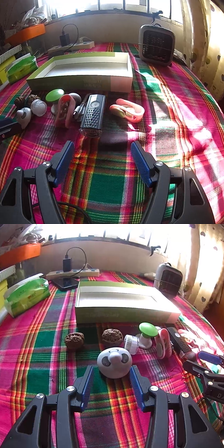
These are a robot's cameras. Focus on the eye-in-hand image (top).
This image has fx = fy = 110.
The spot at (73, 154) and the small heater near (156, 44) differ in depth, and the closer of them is the spot at (73, 154).
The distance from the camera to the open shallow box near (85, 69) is 27 cm.
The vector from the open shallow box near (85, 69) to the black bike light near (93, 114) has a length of 19 cm.
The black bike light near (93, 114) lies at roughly 13 cm from the camera.
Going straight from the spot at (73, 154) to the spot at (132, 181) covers 8 cm.
